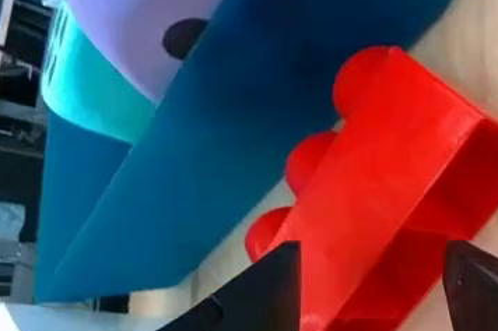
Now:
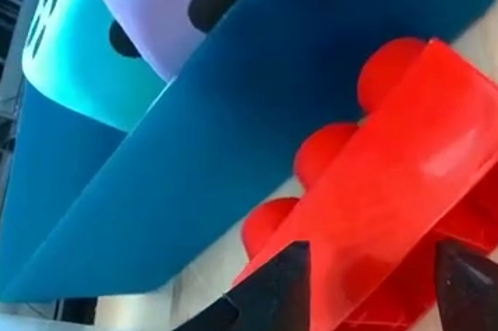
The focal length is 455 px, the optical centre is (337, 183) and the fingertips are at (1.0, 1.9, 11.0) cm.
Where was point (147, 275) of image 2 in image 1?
[166, 272]
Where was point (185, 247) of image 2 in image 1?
[195, 247]
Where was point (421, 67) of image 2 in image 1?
[384, 75]
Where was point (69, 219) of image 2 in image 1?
[89, 228]
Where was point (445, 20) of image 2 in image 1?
[406, 26]
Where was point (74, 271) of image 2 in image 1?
[103, 271]
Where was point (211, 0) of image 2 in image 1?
[182, 33]
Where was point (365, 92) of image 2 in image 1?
[340, 100]
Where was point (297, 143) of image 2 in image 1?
[286, 150]
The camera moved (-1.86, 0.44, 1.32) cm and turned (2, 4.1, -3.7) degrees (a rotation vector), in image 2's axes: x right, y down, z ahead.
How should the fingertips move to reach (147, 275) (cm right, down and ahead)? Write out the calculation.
Same point in image 1: (166, 272)
Lens distortion: small
With the camera's turn undone = (166, 272) rotated by (-2, -4.1, 3.7) degrees = (120, 279)
Parallax in x = 120 - 147 = -27 px
Pixels from centre = 120 - 337 = -217 px
Depth = (focal length * move right - pixels from centre * move ahead) / parallax = (455 * (-1.86) - (-217) * 1.32) / (-27) = (-846.3 - (-286.44)) / (-27) = -559.86 / (-27) = 20.7 cm
Right of the camera = (x - centre x) * depth / focal length = (147 - 337) * 20.7 / 455 = -8.6 cm
Down from the camera = (y - centre y) * depth / focal length = (275 - 183) * 20.7 / 455 = 4.2 cm
From the fingertips = (right, down, depth) - fingertips = (-8.6, 4.2, 20.7) - (1.0, 1.9, 11.0) = (-9.6, 2.3, 9.7) cm
Between the fingers? no
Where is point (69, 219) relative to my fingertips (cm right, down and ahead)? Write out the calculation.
Same point in image 1: (89, 228)
Lens distortion: small
With the camera's turn undone = (89, 228) rotated by (-2, -4.1, 3.7) degrees = (41, 228)
Parallax in x = 41 - 69 = -28 px
Pixels from centre = 41 - 337 = -296 px
Depth = (focal length * move right - pixels from centre * move ahead) / parallax = (455 * (-1.86) - (-296) * 1.32) / (-28) = (-846.3 - (-390.72)) / (-28) = -455.58 / (-28) = 16.3 cm
Right of the camera = (x - centre x) * depth / focal length = (69 - 337) * 16.3 / 455 = -9.6 cm
Down from the camera = (y - centre y) * depth / focal length = (219 - 183) * 16.3 / 455 = 1.3 cm
From the fingertips = (right, down, depth) - fingertips = (-9.6, 1.3, 16.3) - (1.0, 1.9, 11.0) = (-10.6, -0.6, 5.3) cm
Between the fingers? no
